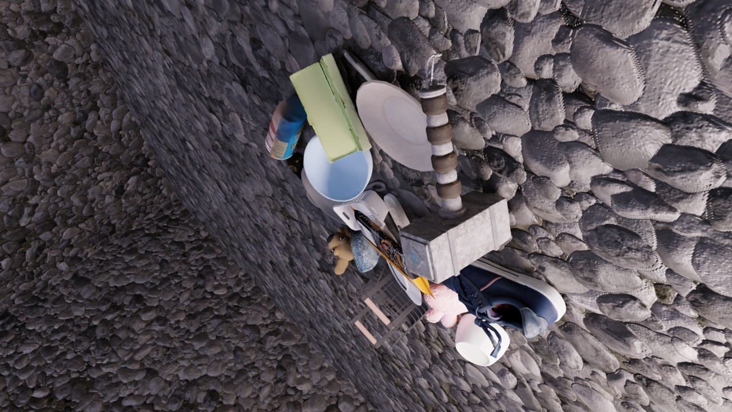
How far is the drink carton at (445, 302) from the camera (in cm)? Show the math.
Edge pixels: (445, 285), (445, 327)
True size ≈ 9.5 cm
Apparent size = 327 - 285 = 42 px
Focal length ≈ 520 px
Distance = focal length · true size / apparent size = 520 · 9.5 / 42 = 117.6 cm
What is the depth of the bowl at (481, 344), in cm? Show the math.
Edge pixels: (456, 329), (507, 349)
True size ≈ 11.8 cm
Apparent size = √((507 - 456)² + (349 - 329)²) = 55 px
Distance = focal length · true size / apparent size = 520 · 11.8 / 55 = 111.6 cm
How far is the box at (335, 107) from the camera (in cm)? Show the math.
Edge pixels: (310, 65), (348, 154)
True size ≈ 18.3 cm
Apparent size = √((348 - 310)² + (154 - 65)²) = 97 px
Distance = focal length · true size / apparent size = 520 · 18.3 / 97 = 98.1 cm
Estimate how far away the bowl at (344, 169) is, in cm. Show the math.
Edge pixels: (303, 168), (372, 168)
True size ≈ 14.4 cm
Apparent size = 372 - 303 = 69 px
Distance = focal length · true size / apparent size = 520 · 14.4 / 69 = 108.5 cm
